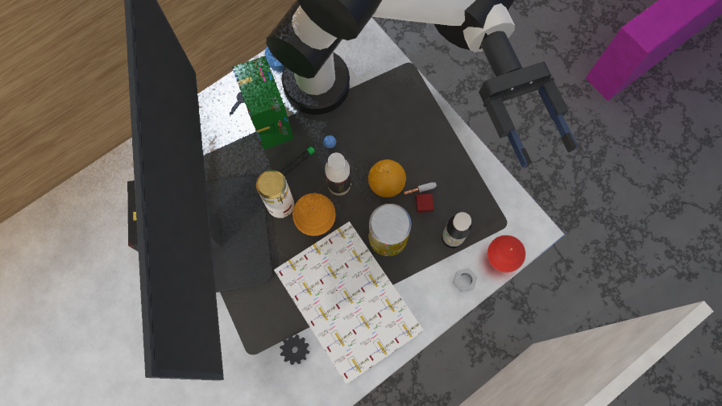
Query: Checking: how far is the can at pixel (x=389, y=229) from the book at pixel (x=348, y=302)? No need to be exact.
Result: I get 16 cm.
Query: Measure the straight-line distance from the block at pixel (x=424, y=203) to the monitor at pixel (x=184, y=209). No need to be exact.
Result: Estimated: 48 cm.
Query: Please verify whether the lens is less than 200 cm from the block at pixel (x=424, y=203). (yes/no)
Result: yes
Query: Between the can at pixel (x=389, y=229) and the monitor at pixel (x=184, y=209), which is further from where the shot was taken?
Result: The can is the farther one.
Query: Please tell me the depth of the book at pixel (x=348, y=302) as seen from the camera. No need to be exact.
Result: Roughly 111 cm from the viewpoint.
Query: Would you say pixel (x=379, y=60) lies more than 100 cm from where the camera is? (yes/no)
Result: yes
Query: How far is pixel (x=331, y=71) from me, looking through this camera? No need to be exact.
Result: Somewhere near 117 cm.
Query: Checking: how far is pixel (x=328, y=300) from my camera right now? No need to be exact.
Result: The depth is 112 cm.
